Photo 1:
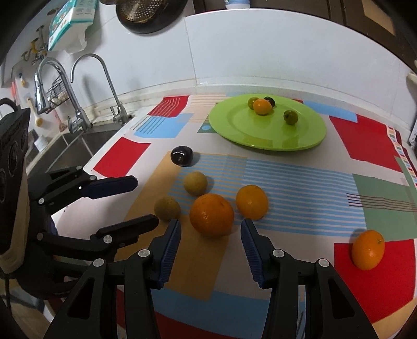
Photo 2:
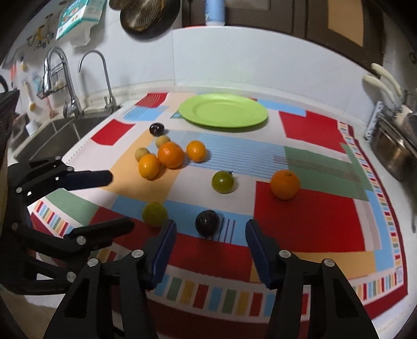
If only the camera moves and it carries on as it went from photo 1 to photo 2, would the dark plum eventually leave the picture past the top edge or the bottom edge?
the bottom edge
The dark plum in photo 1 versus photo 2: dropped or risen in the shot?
risen
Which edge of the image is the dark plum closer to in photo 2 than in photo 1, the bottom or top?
bottom
